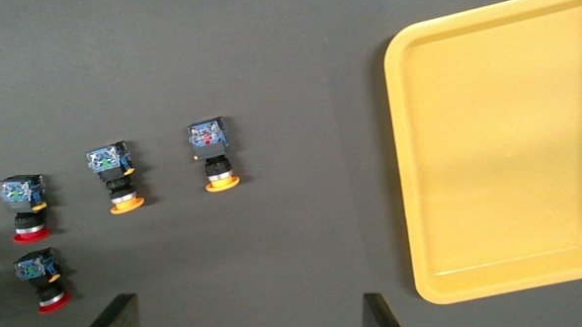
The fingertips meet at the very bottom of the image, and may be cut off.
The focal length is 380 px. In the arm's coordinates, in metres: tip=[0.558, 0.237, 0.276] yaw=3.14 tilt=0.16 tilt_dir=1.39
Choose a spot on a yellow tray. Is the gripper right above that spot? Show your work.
Yellow tray: at (484, 81)
Spot straight below the gripper: (263, 154)
Gap right in the image ≈ 0.240 m
Gap up in the image ≈ 0.081 m
Image right, in the arm's axes = (cos(yaw), sin(yaw)) = (cos(3.14), sin(3.14)) = (-1.000, 0.002)
Image up, in the arm's axes = (-sin(yaw), cos(yaw)) = (-0.002, -1.000)
Move = gap right × image right + gap up × image up = 0.240 × (-1.000, 0.002) + 0.081 × (-0.002, -1.000) = (-0.240, -0.081) m
Goal = tip + move = (0.558, 0.237) + (-0.240, -0.081) = (0.318, 0.156) m
Distance to move = √((-0.240)² + (-0.081)²) = 0.253 m
Lined up (within 0.02 m)? 0.253 ≥ 0.02, so no
